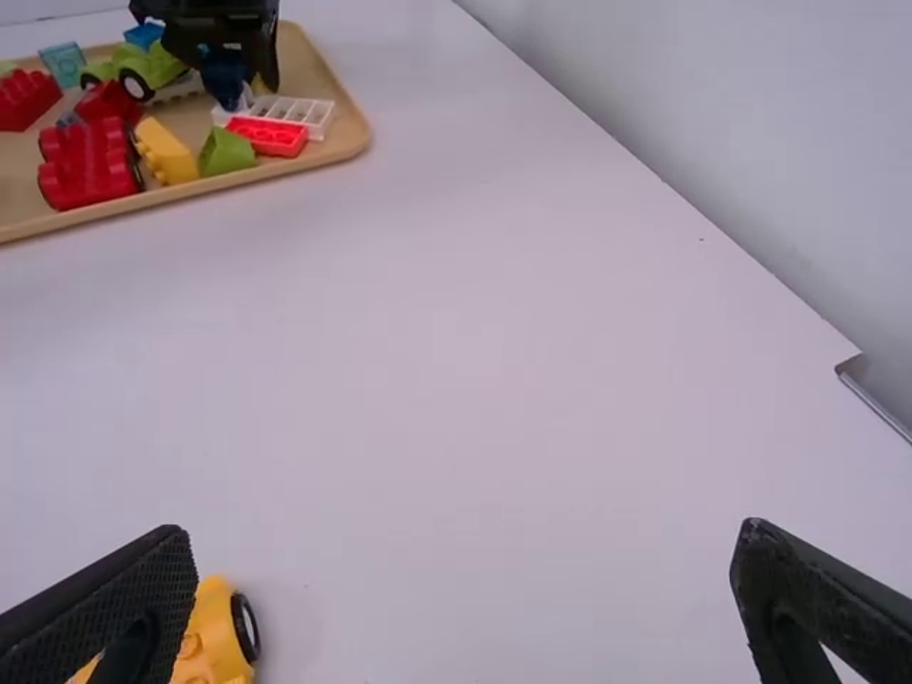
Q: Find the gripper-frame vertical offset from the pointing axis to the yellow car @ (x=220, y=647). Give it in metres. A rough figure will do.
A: Down 0.12 metres.
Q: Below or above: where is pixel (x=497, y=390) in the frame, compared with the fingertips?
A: Above.
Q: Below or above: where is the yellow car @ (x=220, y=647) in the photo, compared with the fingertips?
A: Below.
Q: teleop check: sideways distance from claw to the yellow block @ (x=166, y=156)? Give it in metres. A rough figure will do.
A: Left 0.21 metres.
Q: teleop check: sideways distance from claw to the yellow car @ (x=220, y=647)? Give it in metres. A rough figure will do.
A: Left 0.09 metres.
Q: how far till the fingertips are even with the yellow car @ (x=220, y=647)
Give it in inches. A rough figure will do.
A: 3 inches.
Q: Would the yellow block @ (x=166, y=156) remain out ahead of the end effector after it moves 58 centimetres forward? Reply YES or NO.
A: NO.
